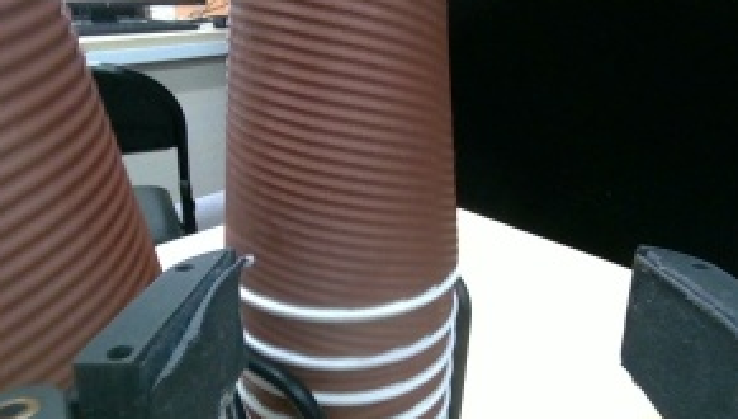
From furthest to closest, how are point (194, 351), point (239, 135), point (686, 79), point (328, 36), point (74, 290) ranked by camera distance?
point (686, 79) > point (239, 135) > point (328, 36) > point (74, 290) > point (194, 351)

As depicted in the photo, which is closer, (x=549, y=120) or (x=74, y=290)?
(x=74, y=290)

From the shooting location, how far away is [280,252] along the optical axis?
0.171 metres

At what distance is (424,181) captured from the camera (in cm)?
17.2

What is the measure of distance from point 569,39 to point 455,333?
3.352ft

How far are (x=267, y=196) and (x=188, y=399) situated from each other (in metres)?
0.095

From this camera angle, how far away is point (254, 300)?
181mm

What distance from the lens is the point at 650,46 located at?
99.0 centimetres

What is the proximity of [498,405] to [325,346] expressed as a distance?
0.675 ft

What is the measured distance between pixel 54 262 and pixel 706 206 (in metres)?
1.090

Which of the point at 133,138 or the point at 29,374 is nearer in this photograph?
the point at 29,374

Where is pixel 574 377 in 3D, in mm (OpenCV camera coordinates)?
(139, 113, 361)

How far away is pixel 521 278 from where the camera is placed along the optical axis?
48.2cm

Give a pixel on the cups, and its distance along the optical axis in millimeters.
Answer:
[343,133], 156 millimeters

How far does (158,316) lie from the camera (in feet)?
0.252

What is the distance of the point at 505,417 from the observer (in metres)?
0.328

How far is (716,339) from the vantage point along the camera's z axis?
7.4 cm

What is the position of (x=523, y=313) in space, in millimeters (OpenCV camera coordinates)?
(123, 83, 432)
